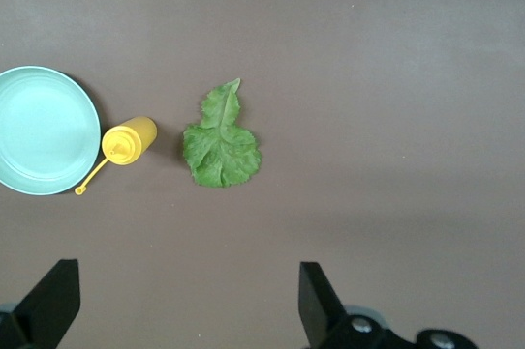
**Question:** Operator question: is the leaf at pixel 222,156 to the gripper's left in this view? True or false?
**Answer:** False

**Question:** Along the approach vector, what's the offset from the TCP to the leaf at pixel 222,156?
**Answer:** Roughly 41.4 cm

